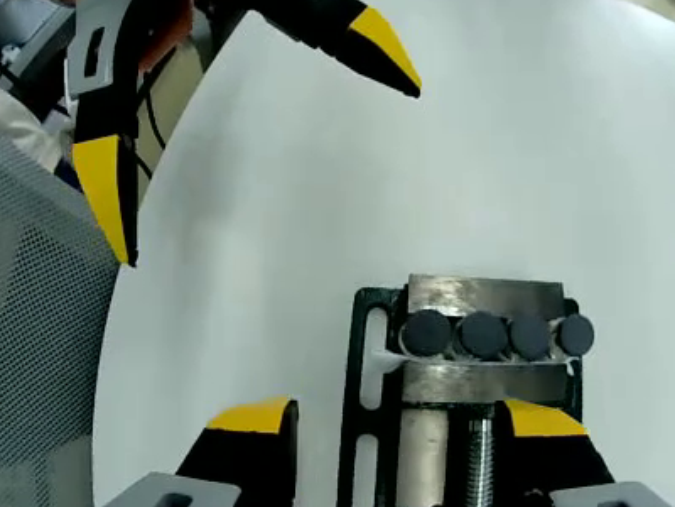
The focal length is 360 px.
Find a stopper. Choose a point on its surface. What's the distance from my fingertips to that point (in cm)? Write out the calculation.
Where the fingertips would meet: at (393, 395), depth: about 12.5 cm
Stopper: at (424, 335), depth: about 13.3 cm
Forward = object depth - fingertip depth = 13.3 - 12.5 = 0.8 cm
Right of the fingertips: about 1.2 cm
Down from the fingertips: about -2.2 cm
Total distance = sqrt(forward^2 + right^2 + down^2) = sqrt(0.8^2 + 1.2^2 + (-2.2)^2) = 2.6 cm
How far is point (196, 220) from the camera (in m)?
0.221
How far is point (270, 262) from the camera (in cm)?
20.8
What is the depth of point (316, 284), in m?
0.202
